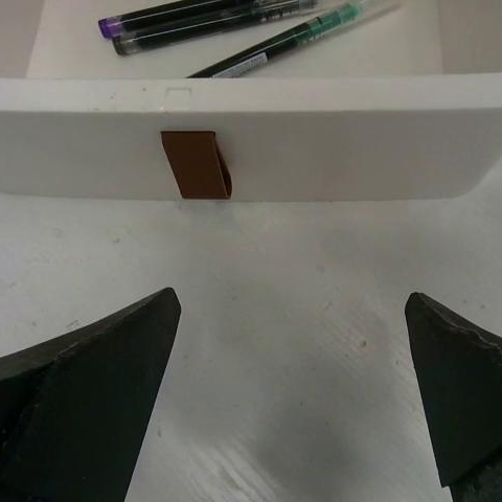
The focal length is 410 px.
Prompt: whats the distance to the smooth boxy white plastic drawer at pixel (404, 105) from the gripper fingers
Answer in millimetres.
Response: around 79 mm

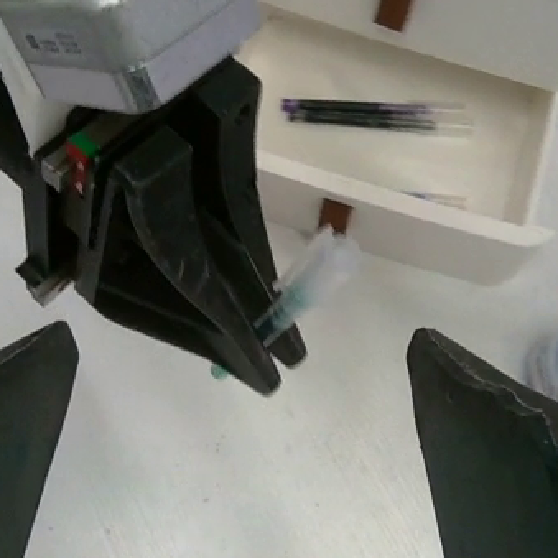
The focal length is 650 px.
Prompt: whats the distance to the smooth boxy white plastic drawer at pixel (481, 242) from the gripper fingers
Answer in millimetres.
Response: around 297 mm

